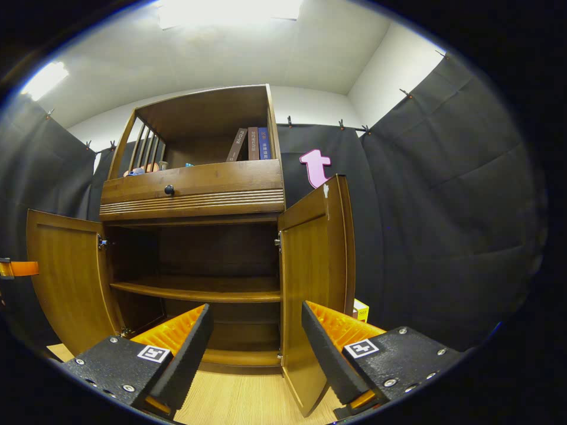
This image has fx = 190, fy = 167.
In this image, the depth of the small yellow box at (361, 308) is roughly 509 millimeters.
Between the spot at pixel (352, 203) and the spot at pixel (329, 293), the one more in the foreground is the spot at pixel (329, 293).
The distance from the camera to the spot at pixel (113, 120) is 1516 millimeters.
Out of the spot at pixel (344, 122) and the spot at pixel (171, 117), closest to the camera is the spot at pixel (171, 117).
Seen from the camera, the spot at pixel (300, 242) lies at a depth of 316 millimeters.
